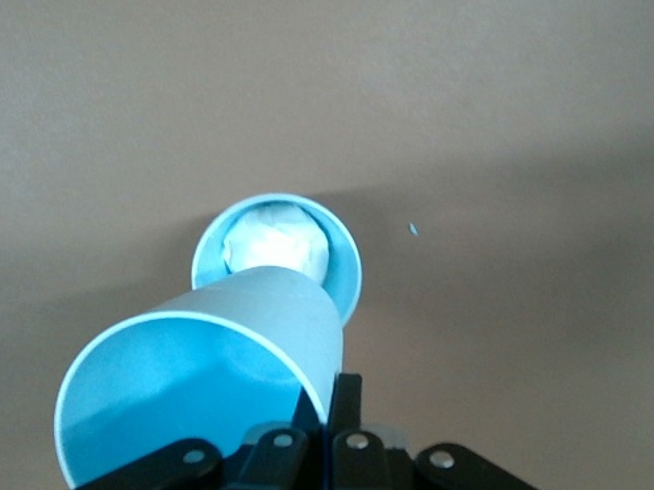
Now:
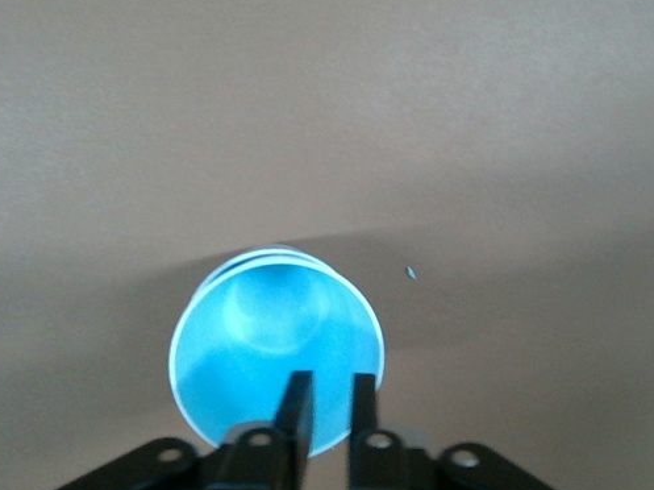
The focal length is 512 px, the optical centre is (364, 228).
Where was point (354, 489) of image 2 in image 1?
on the gripper
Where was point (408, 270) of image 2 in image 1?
[410, 226]
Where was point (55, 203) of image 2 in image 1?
[73, 162]
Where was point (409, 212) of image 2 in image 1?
[411, 170]
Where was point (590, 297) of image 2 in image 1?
[587, 253]
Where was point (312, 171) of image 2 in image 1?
[317, 131]
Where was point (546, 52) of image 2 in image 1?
[543, 13]
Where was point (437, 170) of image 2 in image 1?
[437, 129]
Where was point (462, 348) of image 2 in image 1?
[463, 302]
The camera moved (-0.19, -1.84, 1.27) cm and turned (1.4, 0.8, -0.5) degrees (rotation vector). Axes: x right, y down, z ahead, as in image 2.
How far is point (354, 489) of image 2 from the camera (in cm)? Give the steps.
In image 1: it moves with the camera, so can't triangulate
Depth ≈ 9.4 cm
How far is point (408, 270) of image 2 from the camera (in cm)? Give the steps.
In image 1: (410, 226)
Lens distortion: small
With the camera's turn undone = (410, 226) rotated by (-1.4, -0.8, 0.5) degrees = (403, 239)
Parallax in y = 239 − 270 = -31 px
Pixels from centre = 239 − 228 = 11 px
Depth = (focal length × move down − pixels from centre × move ahead) ÷ parallax = (512 × (-1.84) − 11 × 1.27) ÷ (-31) = (-942.08 − 13.97) ÷ (-31) = -956.05 ÷ (-31) = 30.8 cm
